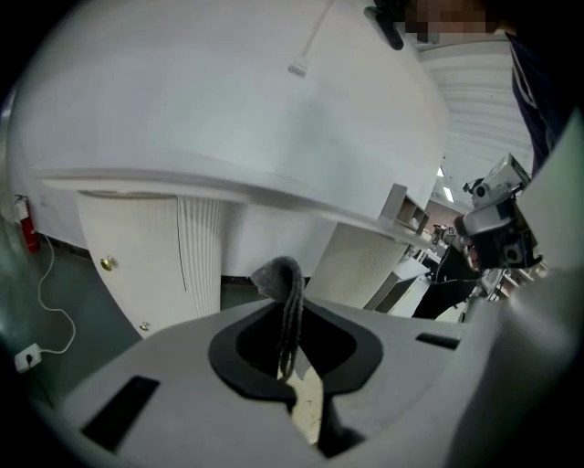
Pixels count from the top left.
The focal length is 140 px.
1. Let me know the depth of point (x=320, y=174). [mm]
712mm
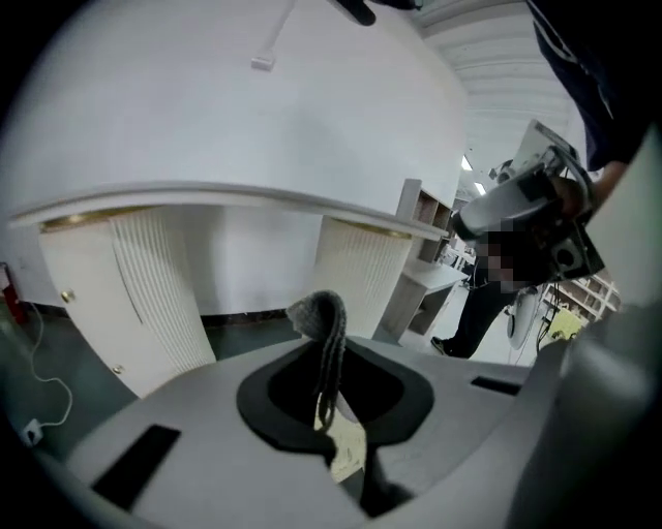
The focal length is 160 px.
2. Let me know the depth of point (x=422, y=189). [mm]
874mm
